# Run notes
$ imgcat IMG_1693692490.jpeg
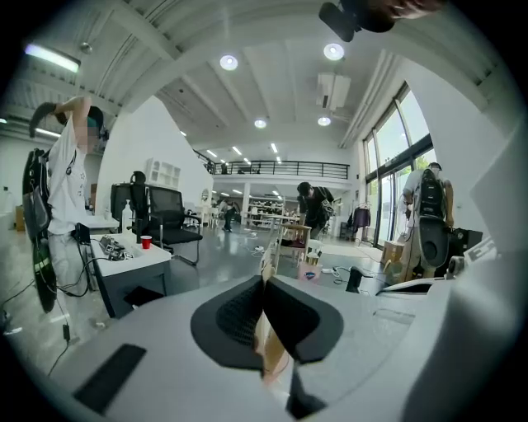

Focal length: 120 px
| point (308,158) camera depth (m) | 5.55 |
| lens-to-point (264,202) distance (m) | 6.16 |
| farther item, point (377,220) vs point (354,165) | point (354,165) |
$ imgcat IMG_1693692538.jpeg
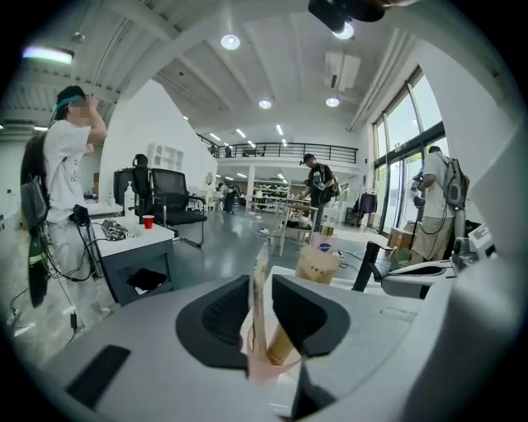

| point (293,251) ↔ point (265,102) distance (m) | 5.59 |
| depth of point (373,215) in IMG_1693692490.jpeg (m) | 3.70 |
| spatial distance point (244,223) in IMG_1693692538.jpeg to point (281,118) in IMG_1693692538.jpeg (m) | 5.37 |
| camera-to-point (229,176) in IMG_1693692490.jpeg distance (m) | 6.07 |
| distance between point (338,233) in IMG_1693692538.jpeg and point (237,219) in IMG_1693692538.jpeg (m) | 2.93 |
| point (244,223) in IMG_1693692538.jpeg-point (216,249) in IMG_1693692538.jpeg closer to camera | point (216,249) in IMG_1693692538.jpeg |
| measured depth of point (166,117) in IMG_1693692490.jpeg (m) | 2.43 |
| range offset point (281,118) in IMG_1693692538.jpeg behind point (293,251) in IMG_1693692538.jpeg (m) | 3.42 |
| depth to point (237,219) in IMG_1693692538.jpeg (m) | 3.65 |
